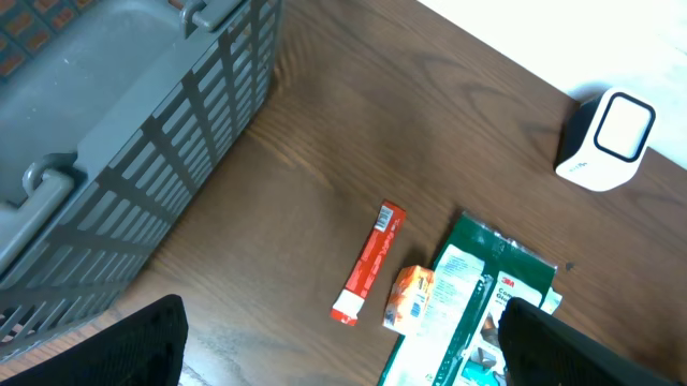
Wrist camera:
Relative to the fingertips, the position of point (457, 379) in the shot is lower.
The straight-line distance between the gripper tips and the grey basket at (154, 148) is 19 cm.
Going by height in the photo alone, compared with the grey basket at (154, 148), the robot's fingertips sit lower.
